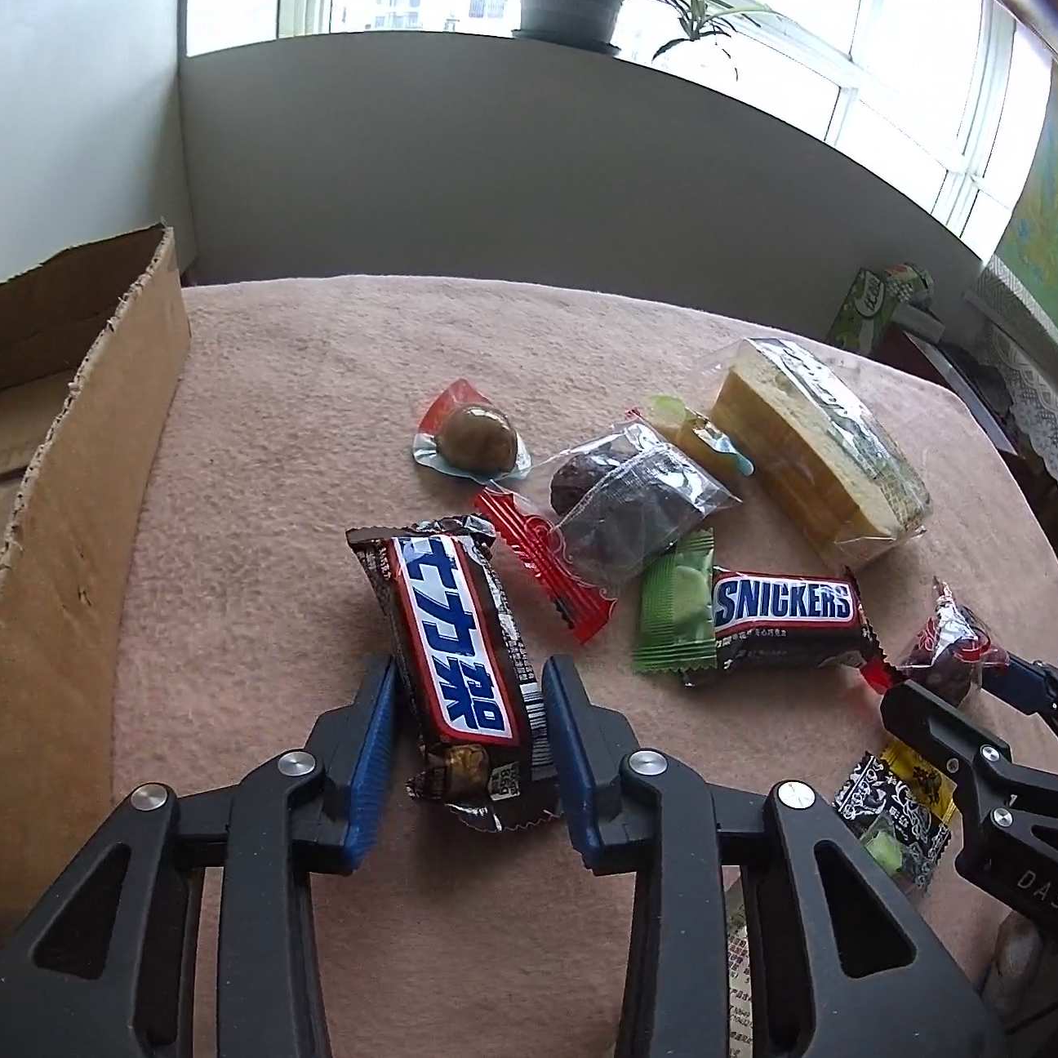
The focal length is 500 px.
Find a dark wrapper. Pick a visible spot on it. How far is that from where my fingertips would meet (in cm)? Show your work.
Where the fingertips would meet: at (472, 670), depth ≈ 13.1 cm
Dark wrapper: at (465, 669), depth ≈ 10.6 cm
Forward = object depth - fingertip depth = 10.6 - 13.1 = -2.5 cm
Right of the fingertips ≈ -0.1 cm
Down from the fingertips ≈ -0.7 cm
Distance = sqrt(forward^2 + right^2 + down^2) = sqrt((-2.5)^2 + (-0.1)^2 + (-0.7)^2) = 2.6 cm
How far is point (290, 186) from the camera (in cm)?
51.5
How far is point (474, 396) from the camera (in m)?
0.181
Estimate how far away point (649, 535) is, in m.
0.135
